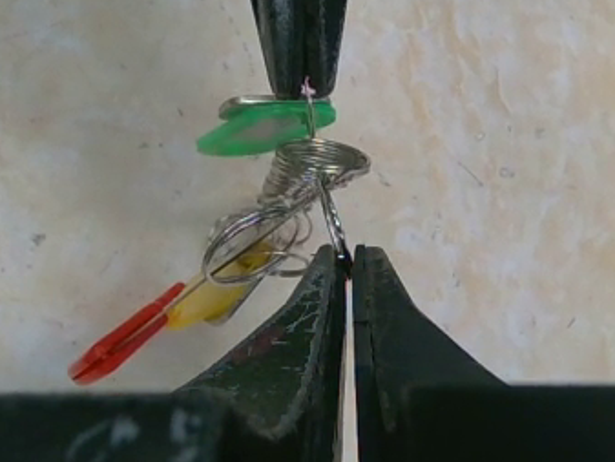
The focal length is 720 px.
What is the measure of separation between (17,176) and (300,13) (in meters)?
0.161

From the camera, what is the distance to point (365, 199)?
0.323 metres

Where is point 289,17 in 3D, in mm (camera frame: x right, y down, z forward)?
(-3, -38, 125)

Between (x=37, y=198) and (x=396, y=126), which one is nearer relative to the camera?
(x=37, y=198)

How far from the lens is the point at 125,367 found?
0.870ft

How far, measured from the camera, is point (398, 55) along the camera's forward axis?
1.113 feet

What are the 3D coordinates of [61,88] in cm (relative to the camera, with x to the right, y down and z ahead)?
(-8.8, -5.1, 26.1)

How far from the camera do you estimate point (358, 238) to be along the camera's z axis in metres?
0.320

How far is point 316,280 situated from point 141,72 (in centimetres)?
18.0

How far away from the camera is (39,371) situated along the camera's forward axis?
0.825 feet

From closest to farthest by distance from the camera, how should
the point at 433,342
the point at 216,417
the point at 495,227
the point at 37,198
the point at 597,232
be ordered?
the point at 216,417 < the point at 433,342 < the point at 37,198 < the point at 495,227 < the point at 597,232

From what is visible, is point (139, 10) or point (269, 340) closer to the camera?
point (269, 340)

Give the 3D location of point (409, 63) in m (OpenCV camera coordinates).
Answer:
(0.050, -0.082, 0.342)

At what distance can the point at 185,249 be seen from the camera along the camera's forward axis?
0.280 meters

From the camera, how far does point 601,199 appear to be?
0.407 metres

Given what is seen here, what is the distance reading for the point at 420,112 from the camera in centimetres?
34.4

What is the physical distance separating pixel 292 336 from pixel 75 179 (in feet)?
0.609

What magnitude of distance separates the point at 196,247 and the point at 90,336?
49 millimetres

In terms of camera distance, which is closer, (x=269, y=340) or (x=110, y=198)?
(x=269, y=340)

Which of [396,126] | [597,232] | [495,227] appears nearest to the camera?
[396,126]

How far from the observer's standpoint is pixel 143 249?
0.272 metres

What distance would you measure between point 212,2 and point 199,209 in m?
0.086

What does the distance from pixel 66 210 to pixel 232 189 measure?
64 millimetres
